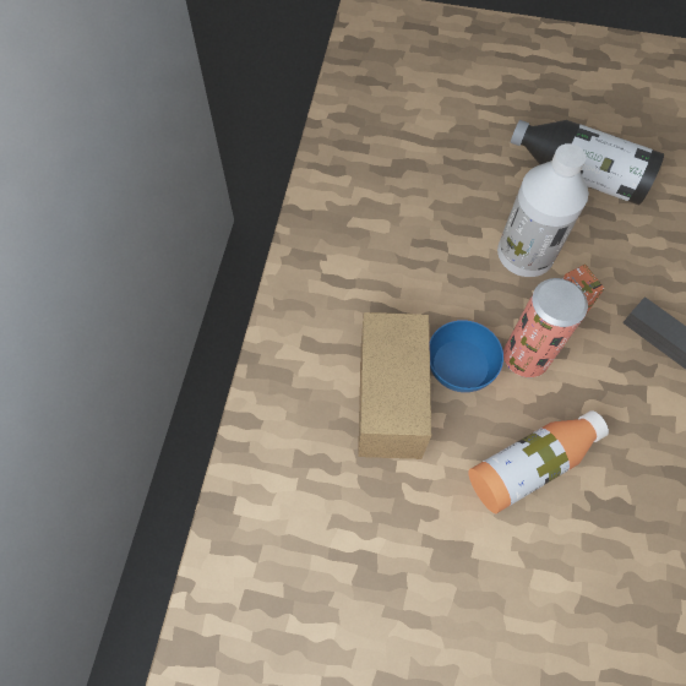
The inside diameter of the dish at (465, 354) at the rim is 7.9 cm.
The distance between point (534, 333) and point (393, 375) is 14.5 cm.
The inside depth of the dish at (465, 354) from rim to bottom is 2.9 cm.
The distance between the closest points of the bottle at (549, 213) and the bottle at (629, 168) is 7.5 cm.
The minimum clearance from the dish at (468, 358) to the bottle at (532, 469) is 6.6 cm.
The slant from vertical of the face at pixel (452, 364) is 90°.
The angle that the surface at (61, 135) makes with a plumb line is 0°.
